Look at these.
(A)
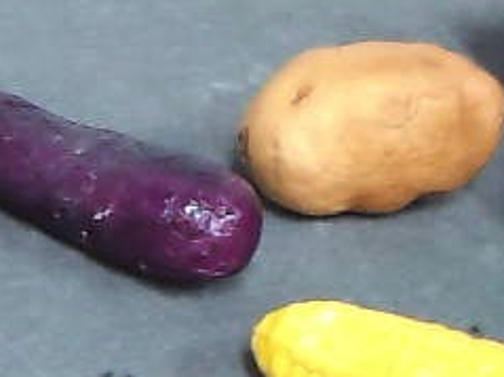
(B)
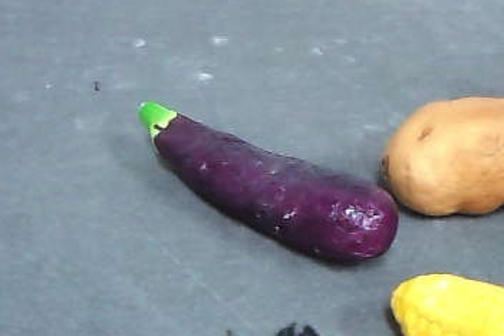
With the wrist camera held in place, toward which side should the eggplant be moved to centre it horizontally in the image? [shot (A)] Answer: right
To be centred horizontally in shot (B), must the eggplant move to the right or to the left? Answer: left
